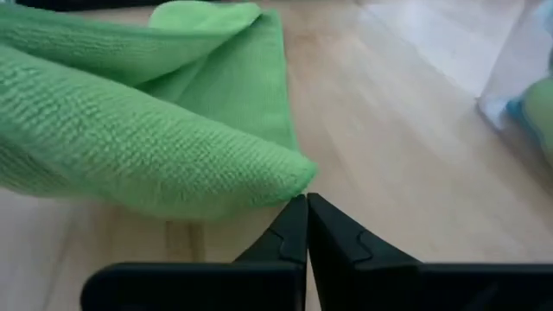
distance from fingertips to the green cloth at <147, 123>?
6.5cm
